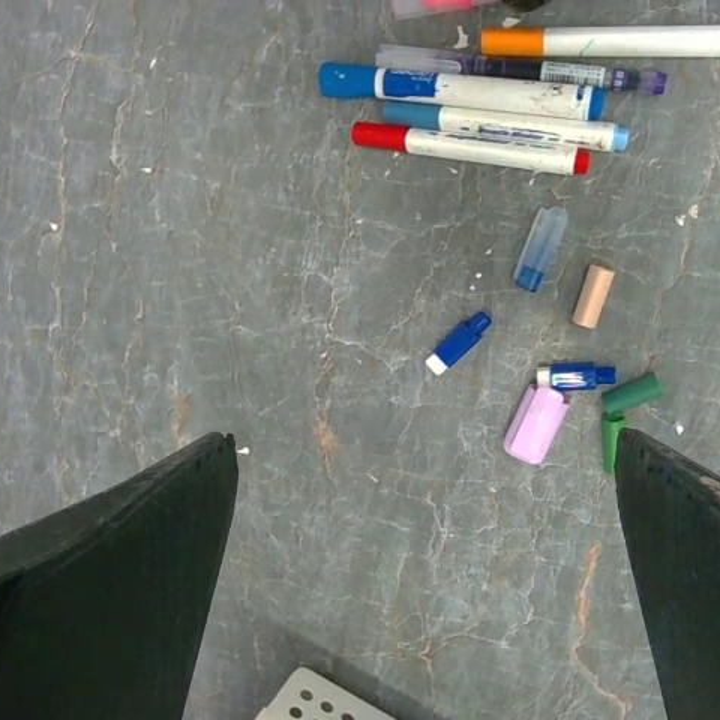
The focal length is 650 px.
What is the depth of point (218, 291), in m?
0.386
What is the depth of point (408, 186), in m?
0.345
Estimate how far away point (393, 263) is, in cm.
35.6
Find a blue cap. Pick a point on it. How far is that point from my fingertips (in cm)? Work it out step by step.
Where the fingertips would meet: pixel (423, 443), depth: about 14.9 cm
Blue cap: pixel (348, 81), depth: about 32.6 cm
Ahead = object depth - fingertip depth = 32.6 - 14.9 = 17.7 cm
Right of the fingertips: about -4.0 cm
Down from the fingertips: about -16.0 cm
Total distance = sqrt(ahead^2 + right^2 + down^2) = sqrt(17.7^2 + (-4.0)^2 + (-16.0)^2) = 24.2 cm
